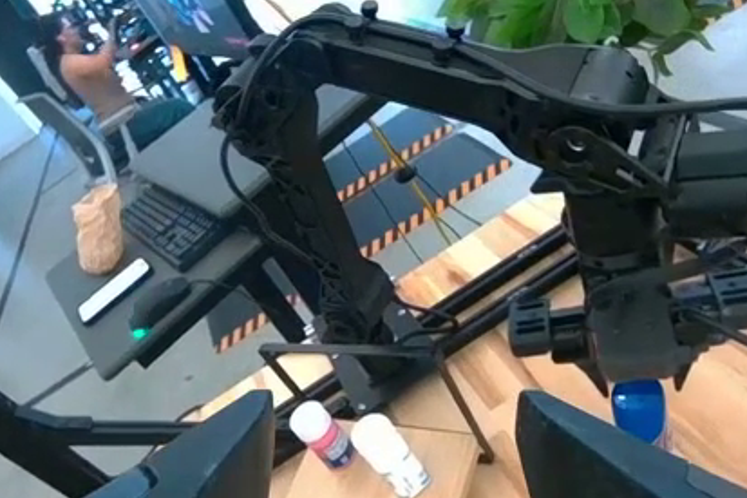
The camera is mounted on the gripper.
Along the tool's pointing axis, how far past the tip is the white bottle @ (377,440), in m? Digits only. 0.353
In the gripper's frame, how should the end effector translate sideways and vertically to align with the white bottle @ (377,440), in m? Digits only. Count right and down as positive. (0.015, 0.236)
